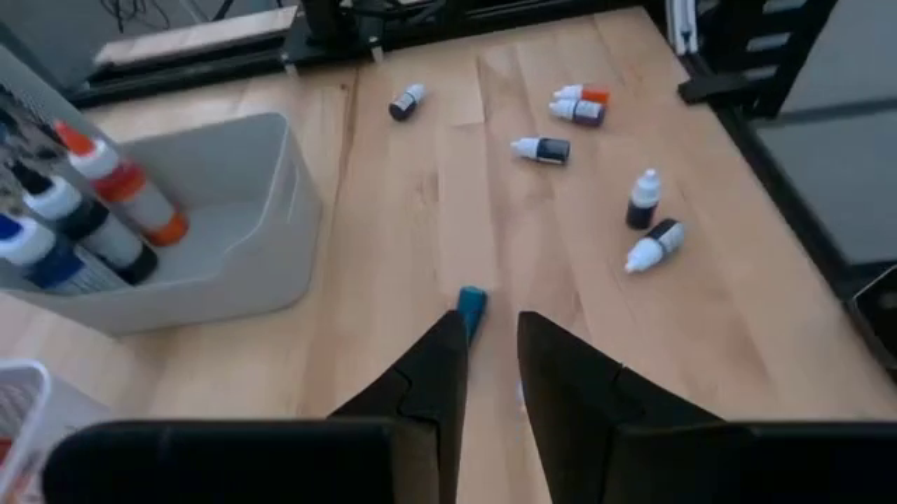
Input: are my fingertips right of the grey bin at (229, 168)? Answer yes or no.
Output: Yes
Input: Can you tell if the bottle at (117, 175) is to the right of your hand? Answer yes or no.
Output: No
Input: Advancing 340 mm: do the gripper fingertips pass the bottle? Answer yes or no.
Output: Yes
Input: Does a forward translation of 700 mm leave the gripper's fingertips short of the point level with the grey bin at (229, 168)? Answer yes or no.
Output: No
